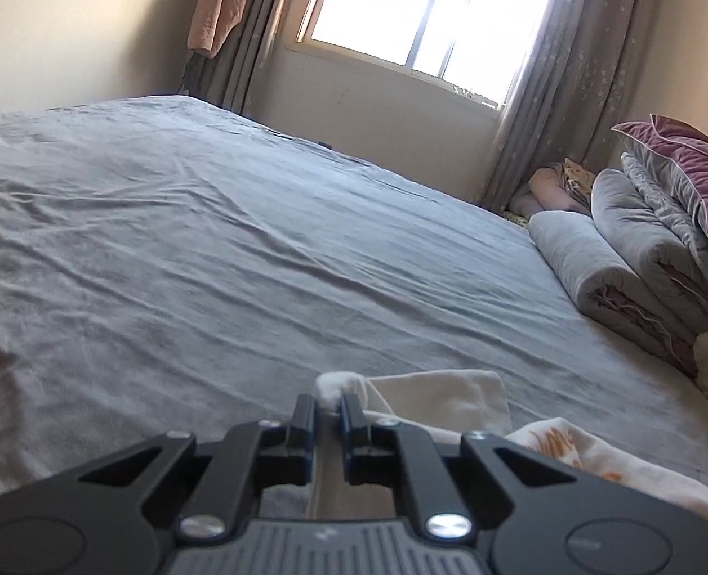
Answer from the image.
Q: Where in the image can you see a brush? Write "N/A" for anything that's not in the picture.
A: N/A
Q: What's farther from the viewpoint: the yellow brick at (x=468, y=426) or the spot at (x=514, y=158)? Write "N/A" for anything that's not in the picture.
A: N/A
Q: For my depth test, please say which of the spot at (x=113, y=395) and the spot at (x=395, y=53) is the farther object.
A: the spot at (x=395, y=53)
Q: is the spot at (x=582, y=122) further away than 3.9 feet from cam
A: yes
